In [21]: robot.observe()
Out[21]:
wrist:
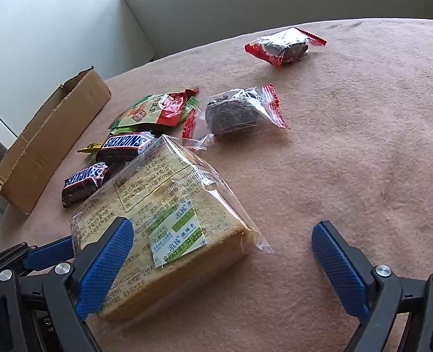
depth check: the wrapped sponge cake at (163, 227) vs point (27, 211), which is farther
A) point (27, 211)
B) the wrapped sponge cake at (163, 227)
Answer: A
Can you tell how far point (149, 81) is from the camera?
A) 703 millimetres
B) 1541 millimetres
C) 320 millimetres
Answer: C
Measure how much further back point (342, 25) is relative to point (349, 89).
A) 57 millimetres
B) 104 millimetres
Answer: A
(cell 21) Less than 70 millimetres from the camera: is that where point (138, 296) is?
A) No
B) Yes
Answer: A
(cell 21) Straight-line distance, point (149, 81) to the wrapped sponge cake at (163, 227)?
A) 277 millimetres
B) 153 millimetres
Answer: A
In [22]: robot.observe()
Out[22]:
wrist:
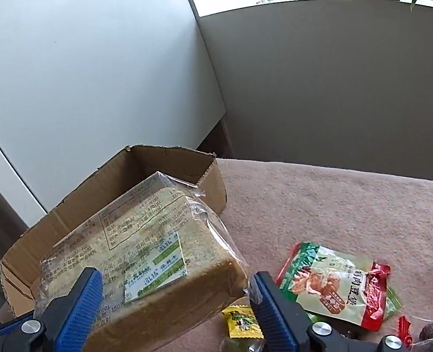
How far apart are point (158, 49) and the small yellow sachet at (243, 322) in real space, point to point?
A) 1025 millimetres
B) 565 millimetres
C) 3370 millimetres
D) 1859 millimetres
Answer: B
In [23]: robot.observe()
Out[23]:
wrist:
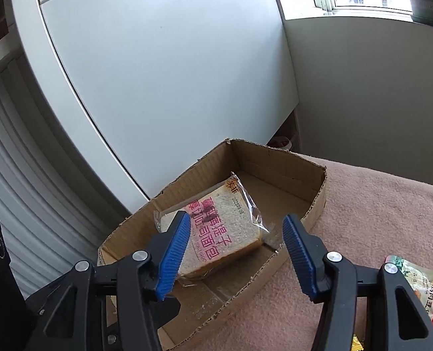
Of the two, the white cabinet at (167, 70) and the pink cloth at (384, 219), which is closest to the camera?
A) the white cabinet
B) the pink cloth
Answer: B
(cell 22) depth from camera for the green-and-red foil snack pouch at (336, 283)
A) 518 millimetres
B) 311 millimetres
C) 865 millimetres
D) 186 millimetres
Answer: D
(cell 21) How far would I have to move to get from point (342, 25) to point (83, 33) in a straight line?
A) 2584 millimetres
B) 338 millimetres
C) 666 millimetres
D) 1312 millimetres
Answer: C
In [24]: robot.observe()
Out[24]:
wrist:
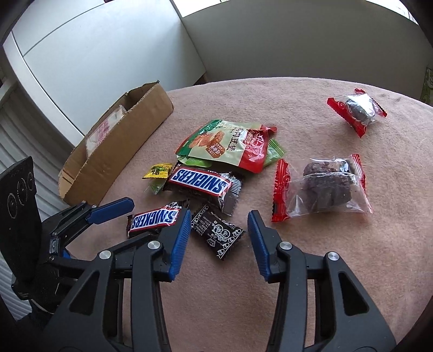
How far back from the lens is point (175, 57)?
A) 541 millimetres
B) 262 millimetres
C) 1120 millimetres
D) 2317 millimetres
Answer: A
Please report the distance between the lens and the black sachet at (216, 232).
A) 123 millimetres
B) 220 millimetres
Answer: A
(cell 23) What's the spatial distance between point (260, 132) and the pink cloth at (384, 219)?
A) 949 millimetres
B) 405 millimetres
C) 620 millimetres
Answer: B
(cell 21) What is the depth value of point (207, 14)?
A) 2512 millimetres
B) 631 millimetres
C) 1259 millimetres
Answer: B
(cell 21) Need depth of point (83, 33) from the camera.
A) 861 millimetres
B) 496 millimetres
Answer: B
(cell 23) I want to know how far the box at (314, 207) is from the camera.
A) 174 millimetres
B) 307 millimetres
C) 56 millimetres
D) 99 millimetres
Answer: A
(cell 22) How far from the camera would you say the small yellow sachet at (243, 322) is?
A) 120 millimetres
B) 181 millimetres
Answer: B
